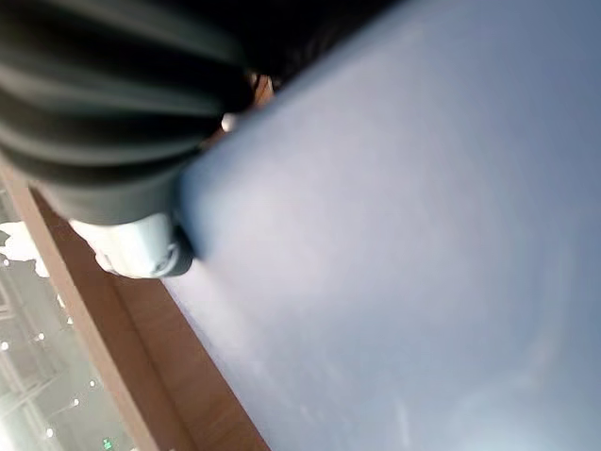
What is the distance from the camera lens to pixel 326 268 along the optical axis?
0.063 meters

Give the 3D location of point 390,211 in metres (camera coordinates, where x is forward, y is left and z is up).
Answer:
(0.049, -0.014, 0.002)

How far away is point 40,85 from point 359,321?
0.072 metres

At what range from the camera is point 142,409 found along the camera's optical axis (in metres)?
0.305

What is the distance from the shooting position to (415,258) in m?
0.050

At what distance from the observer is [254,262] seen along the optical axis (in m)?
0.084

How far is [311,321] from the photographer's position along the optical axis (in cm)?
7.6

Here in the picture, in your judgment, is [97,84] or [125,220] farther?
[125,220]

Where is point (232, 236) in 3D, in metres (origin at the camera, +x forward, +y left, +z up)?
(0.079, 0.018, -0.003)

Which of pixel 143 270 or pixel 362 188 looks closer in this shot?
pixel 362 188

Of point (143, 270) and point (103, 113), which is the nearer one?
point (103, 113)

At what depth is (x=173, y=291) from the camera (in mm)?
130

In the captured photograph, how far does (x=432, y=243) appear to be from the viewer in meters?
0.047

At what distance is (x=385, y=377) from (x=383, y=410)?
0.090 ft

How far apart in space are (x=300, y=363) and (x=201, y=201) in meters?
0.058

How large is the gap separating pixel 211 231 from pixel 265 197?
27 mm

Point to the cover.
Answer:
(422,235)

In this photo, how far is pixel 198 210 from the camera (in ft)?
0.270
